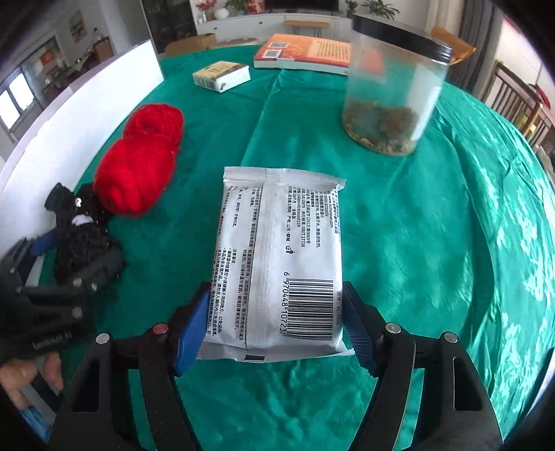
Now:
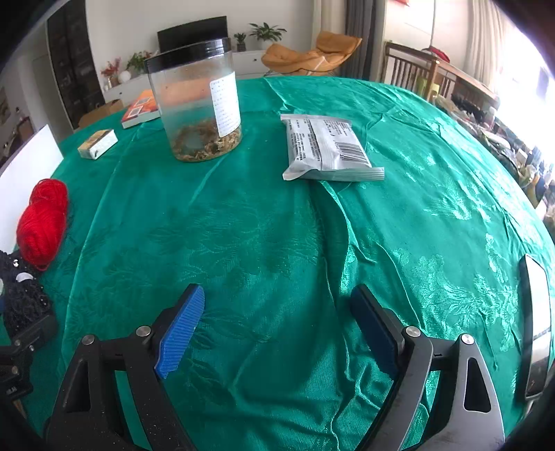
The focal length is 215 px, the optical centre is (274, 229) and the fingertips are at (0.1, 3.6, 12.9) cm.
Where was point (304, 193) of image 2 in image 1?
[471, 239]
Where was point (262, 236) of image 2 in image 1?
[443, 272]
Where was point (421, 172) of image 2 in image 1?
[528, 244]
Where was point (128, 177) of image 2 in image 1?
[284, 133]
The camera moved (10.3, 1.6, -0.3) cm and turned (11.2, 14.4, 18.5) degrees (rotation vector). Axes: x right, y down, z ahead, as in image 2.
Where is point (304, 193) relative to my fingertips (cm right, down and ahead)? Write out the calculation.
In image 1: (471, 239)
Lens distortion: too large to triangulate
Estimated depth ≈ 16.4 cm
Right of the camera = (x - centre x) · depth / focal length = (304 - 274) · 16.4 / 215 = 2.3 cm
Down from the camera = (y - centre y) · depth / focal length = (193 - 229) · 16.4 / 215 = -2.7 cm
Offset = (right, down, depth) - fingertips = (2.3, -2.7, 16.4) - (0.1, 3.6, 12.9) = (2.2, -6.3, 3.5) cm
Would the fingertips close on that exact spot? no
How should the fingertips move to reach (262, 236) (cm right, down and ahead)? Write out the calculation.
In image 1: (443, 272)
Lens distortion: too large to triangulate
Estimated depth ≈ 14.1 cm
Right of the camera = (x - centre x) · depth / focal length = (262 - 274) · 14.1 / 215 = -0.8 cm
Down from the camera = (y - centre y) · depth / focal length = (236 - 229) · 14.1 / 215 = 0.5 cm
Offset = (right, down, depth) - fingertips = (-0.8, 0.5, 14.1) - (0.1, 3.6, 12.9) = (-0.9, -3.1, 1.2) cm
Would the fingertips close on that exact spot? no
